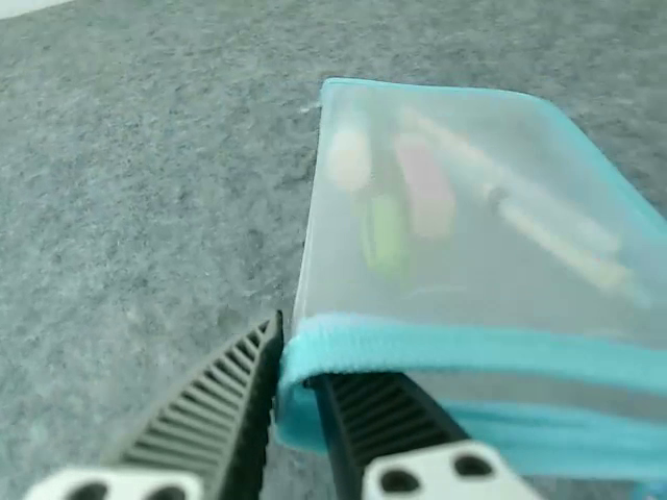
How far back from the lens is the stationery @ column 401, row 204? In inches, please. 9.1
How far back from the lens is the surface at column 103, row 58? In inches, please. 12.9
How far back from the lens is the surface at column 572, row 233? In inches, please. 8.5
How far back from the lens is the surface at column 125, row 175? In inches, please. 10.7
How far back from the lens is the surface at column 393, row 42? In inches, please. 12.2
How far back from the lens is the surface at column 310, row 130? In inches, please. 10.9
